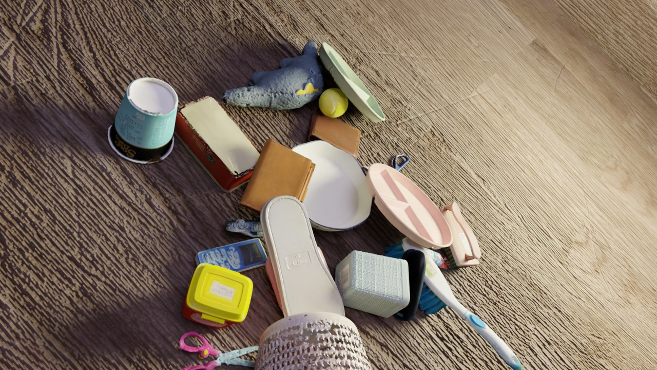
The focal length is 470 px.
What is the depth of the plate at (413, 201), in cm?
97.7
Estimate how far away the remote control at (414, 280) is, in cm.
88.2
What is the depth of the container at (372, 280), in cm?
85.6
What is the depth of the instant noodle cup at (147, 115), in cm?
79.1
